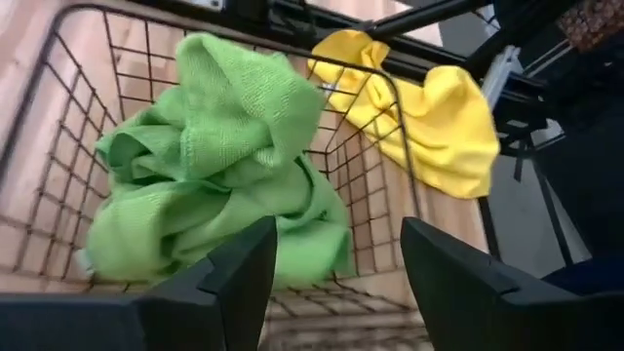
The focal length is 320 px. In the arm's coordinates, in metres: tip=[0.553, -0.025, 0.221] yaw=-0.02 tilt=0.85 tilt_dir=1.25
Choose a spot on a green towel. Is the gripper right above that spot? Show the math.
Green towel: at (211, 169)
Going straight down, the gripper lands at: (250, 297)
Error right in the picture ≈ -0.050 m
Error up in the picture ≈ 0.071 m
Picture right, in the arm's axes = (cos(yaw), sin(yaw)) = (cos(-0.02), sin(-0.02)) = (1.000, -0.020)
Picture up, in the arm's axes = (-sin(yaw), cos(yaw)) = (0.020, 1.000)
Move = error right * picture right + error up * picture up = -0.050 * (1.000, -0.020) + 0.071 * (0.020, 1.000) = (-0.049, 0.072) m
Target = tip + move = (0.553, -0.025) + (-0.049, 0.072) = (0.504, 0.047) m
Length of the move = sqrt((-0.049)^2 + 0.072^2) = 0.087 m
Lined up (within 0.02 m)? 0.087 >= 0.02, so no
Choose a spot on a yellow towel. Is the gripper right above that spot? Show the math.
Yellow towel: at (447, 116)
Going straight down, the gripper lands at: (250, 297)
Error right in the picture ≈ 0.258 m
Error up in the picture ≈ 0.254 m
Picture right, in the arm's axes = (cos(yaw), sin(yaw)) = (cos(-0.02), sin(-0.02)) = (1.000, -0.020)
Picture up, in the arm's axes = (-sin(yaw), cos(yaw)) = (0.020, 1.000)
Move = error right * picture right + error up * picture up = 0.258 * (1.000, -0.020) + 0.254 * (0.020, 1.000) = (0.263, 0.249) m
Target = tip + move = (0.553, -0.025) + (0.263, 0.249) = (0.816, 0.224) m
Length of the move = sqrt(0.263^2 + 0.249^2) = 0.362 m
Lined up (within 0.02 m)? 0.362 >= 0.02, so no
